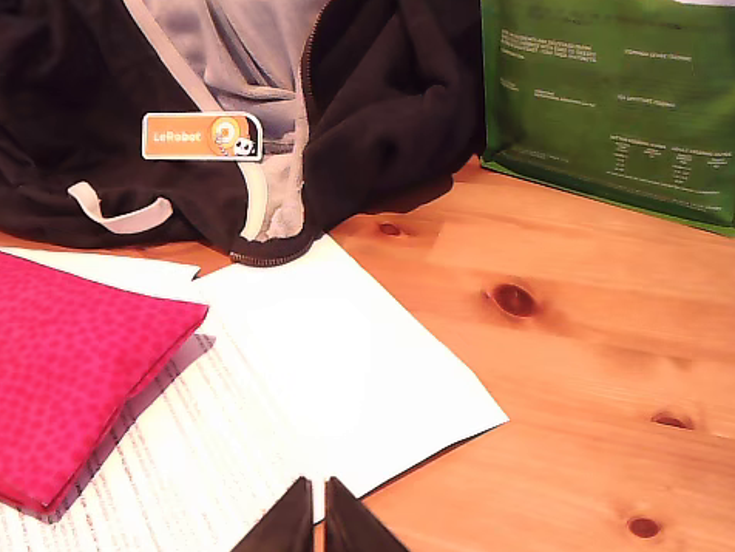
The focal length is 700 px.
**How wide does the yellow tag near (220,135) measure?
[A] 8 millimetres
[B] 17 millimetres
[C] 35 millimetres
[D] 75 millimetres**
[C]

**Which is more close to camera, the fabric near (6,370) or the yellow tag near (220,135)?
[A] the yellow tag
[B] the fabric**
[B]

